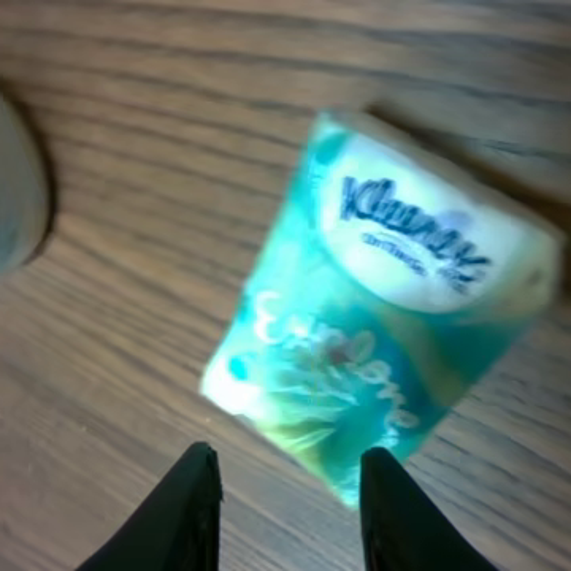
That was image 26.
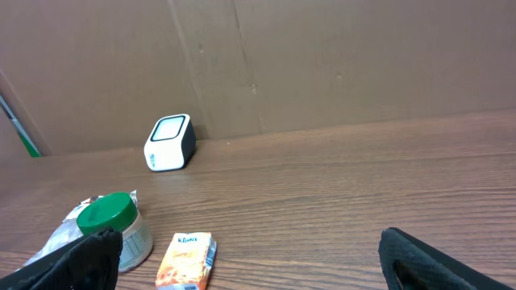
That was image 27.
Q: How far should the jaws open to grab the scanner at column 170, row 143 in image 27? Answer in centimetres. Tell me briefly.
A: Just about 11.7 cm.
